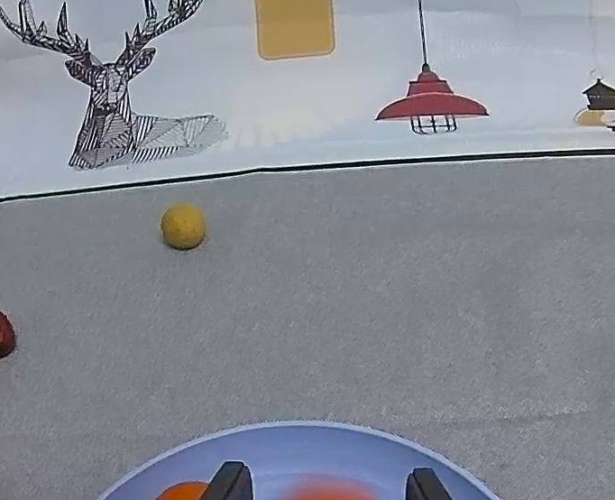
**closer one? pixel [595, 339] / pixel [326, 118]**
pixel [595, 339]

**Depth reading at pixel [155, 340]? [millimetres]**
348

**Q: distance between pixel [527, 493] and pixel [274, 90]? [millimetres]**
358

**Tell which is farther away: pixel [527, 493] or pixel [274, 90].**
pixel [274, 90]

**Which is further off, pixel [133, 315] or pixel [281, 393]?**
pixel [133, 315]

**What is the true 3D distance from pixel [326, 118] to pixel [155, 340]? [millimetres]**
223

